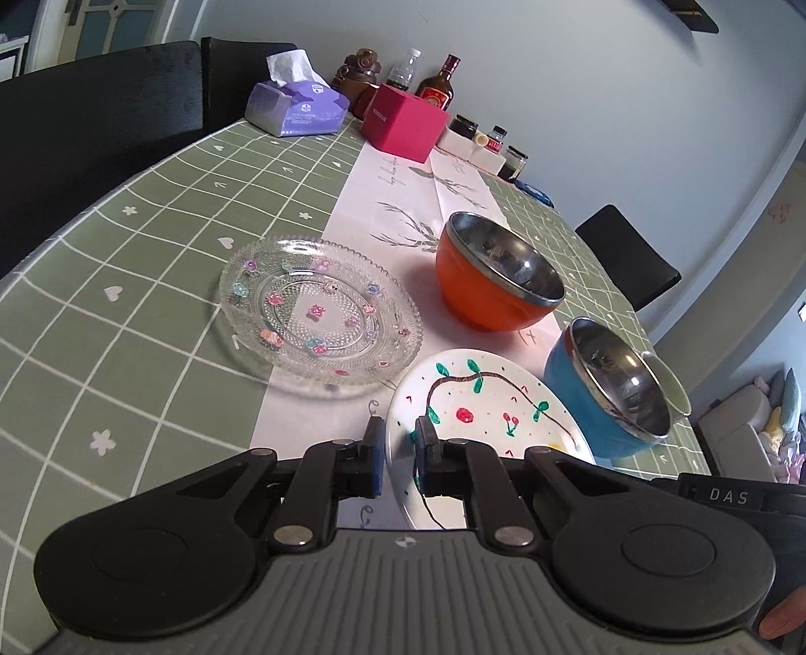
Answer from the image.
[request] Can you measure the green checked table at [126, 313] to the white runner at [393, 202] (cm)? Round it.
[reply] 37 cm.
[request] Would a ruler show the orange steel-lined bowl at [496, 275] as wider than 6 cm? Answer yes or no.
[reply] Yes.
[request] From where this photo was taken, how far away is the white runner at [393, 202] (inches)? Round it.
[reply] 19 in.
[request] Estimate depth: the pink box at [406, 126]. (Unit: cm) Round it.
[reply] 63 cm.
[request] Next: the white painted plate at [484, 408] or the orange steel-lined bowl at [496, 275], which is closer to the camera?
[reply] The white painted plate.
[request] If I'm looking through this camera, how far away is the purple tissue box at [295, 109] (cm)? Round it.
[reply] 48 cm.
